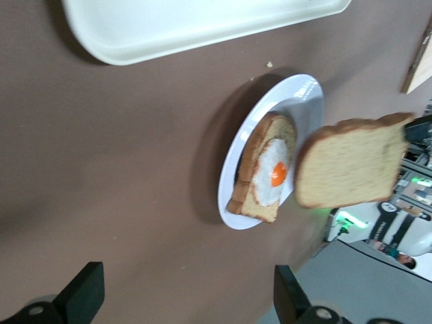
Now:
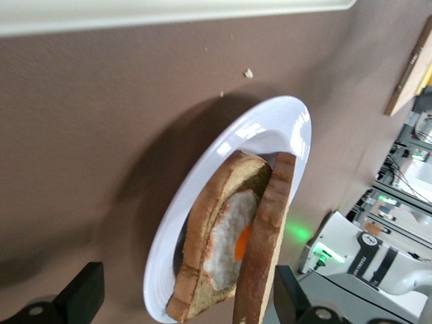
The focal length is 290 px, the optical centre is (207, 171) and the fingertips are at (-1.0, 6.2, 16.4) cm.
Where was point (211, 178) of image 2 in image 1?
[258, 125]
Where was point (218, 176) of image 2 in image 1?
[263, 124]
